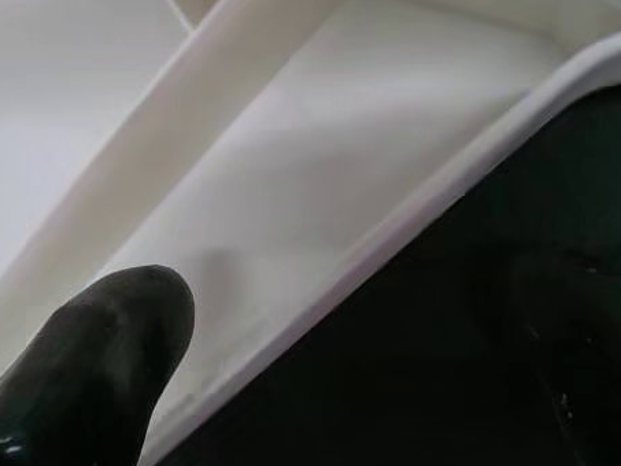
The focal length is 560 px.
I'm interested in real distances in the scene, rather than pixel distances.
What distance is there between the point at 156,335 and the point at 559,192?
74 millimetres

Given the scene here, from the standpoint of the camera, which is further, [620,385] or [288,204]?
[288,204]

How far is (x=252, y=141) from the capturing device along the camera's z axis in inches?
5.23

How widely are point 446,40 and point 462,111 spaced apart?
18 mm

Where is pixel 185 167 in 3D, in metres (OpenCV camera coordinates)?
(-0.030, -0.016, 0.136)

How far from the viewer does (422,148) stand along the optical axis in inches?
4.45

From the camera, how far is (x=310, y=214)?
12.3cm

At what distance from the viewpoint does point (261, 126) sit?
13.3cm

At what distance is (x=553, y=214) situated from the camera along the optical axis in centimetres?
10.3

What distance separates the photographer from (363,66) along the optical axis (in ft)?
0.412

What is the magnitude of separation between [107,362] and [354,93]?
0.265ft

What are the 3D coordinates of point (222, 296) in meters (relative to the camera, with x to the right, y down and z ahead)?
(-0.019, 0.014, 0.124)

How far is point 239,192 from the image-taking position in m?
0.132

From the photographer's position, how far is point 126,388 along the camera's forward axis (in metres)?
0.074

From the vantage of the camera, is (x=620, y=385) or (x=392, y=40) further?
(x=392, y=40)

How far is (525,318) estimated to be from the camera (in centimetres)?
9.1

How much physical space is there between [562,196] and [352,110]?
0.047m

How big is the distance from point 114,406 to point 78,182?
0.072 metres

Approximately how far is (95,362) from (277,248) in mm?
59

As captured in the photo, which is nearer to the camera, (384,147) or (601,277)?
(601,277)

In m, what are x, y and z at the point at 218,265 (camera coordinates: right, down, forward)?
(-0.021, 0.007, 0.128)
